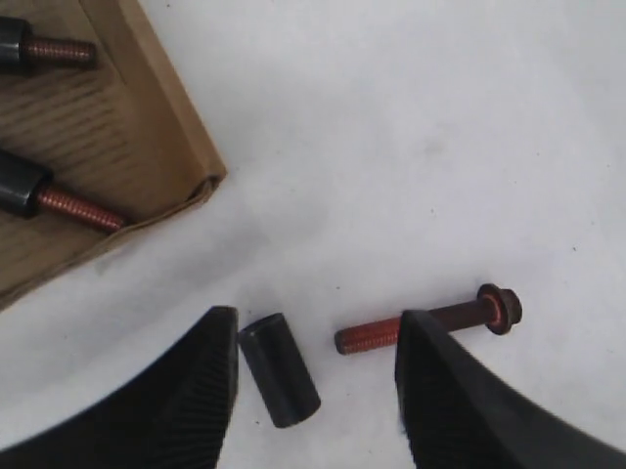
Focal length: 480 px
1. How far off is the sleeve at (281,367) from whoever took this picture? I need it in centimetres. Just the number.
15.9
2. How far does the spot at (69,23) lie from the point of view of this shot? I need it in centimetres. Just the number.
17.1
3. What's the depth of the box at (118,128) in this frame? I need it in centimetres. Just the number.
17.0
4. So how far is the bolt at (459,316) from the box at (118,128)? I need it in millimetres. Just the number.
143
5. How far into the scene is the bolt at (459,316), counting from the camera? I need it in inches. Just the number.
7.3
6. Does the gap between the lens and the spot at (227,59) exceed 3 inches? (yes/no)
yes
